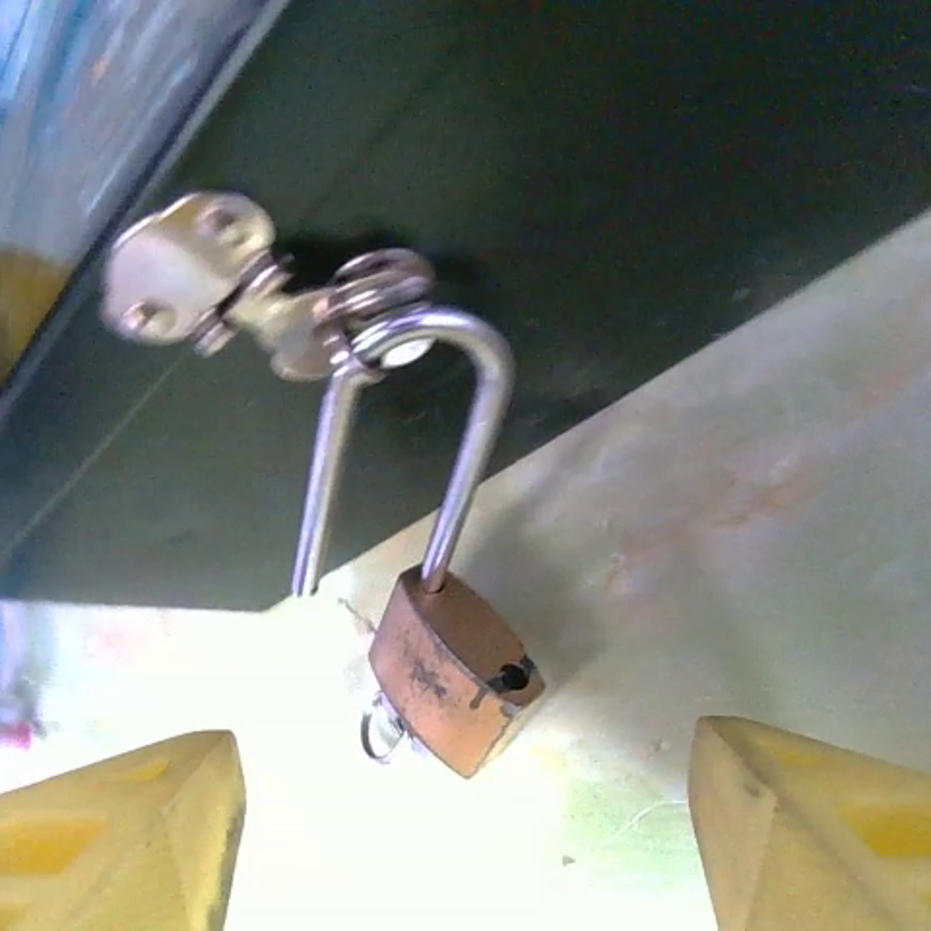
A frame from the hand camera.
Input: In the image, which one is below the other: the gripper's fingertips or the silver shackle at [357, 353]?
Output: the gripper's fingertips
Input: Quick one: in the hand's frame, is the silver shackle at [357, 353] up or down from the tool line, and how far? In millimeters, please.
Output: 47 up
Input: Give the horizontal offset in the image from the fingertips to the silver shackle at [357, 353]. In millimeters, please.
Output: 13 left
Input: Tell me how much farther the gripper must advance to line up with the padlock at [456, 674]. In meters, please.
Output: 0.026
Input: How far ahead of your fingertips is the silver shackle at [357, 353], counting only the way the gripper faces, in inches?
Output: 0.6
